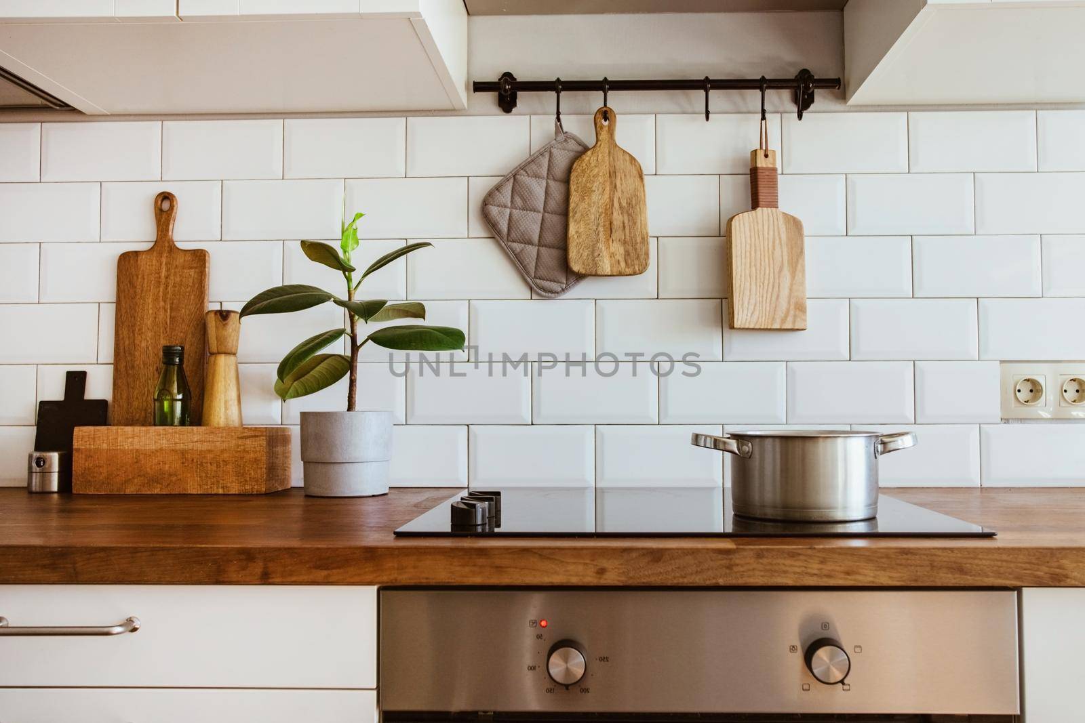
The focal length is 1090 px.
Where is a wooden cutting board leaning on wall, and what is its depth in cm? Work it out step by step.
Position in the image: (157, 319)
Edge pixels: (142, 425), (175, 197)
Span in pixels = sqrt((175 - 142)^2 + (425 - 197)^2) = 230 px
True span ≈ 36.3 cm
Distance = focal length * true span / span in pixels = 1090 * 36.3 / 230 = 172.0 cm
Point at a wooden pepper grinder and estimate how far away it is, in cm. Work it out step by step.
Position in the image: (222, 370)
Edge pixels: (222, 311), (222, 426)
Span in pixels = 426 - 311 = 115 px
True span ≈ 17.6 cm
Distance = focal length * true span / span in pixels = 1090 * 17.6 / 115 = 166.8 cm
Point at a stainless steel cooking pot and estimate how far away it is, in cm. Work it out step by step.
Position in the image: (805, 471)
Edge pixels: (694, 444), (914, 444)
Span in pixels = 914 - 694 = 220 px
True span ≈ 25.6 cm
Distance = focal length * true span / span in pixels = 1090 * 25.6 / 220 = 126.8 cm
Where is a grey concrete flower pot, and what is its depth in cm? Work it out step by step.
Position in the image: (346, 453)
Edge pixels: (302, 461), (390, 446)
Span in pixels = sqrt((390 - 302)^2 + (461 - 446)^2) = 89 px
True span ≈ 12.8 cm
Distance = focal length * true span / span in pixels = 1090 * 12.8 / 89 = 156.8 cm
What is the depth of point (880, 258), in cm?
169.3
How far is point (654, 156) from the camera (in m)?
1.713
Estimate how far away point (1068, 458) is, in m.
1.668
